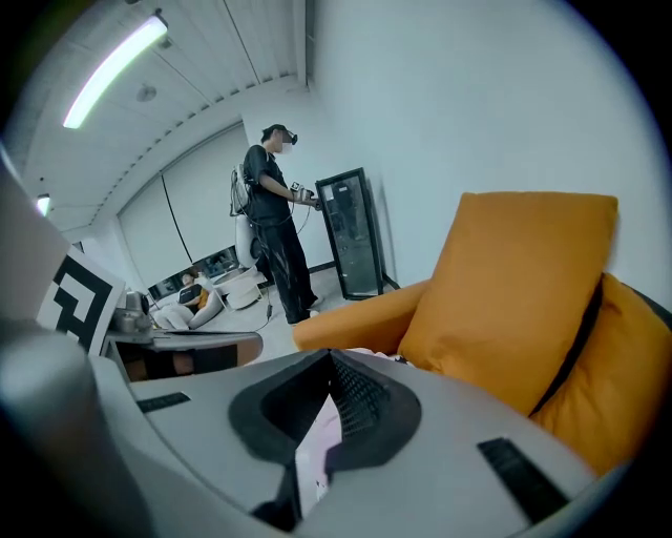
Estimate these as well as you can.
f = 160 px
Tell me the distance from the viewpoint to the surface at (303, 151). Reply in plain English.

It's roughly 1.818 m from the lens.

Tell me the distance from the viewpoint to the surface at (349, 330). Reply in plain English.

It's roughly 0.402 m from the lens.

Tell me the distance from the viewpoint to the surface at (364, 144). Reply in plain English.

It's roughly 1.024 m from the lens.

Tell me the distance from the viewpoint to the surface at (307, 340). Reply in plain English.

It's roughly 0.408 m from the lens.

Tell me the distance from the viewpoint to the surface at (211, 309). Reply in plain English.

It's roughly 1.881 m from the lens.

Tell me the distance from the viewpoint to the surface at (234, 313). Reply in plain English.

It's roughly 1.855 m from the lens.

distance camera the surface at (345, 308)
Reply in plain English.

Roughly 0.453 m.

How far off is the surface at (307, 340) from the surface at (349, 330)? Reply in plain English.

Roughly 0.118 m.

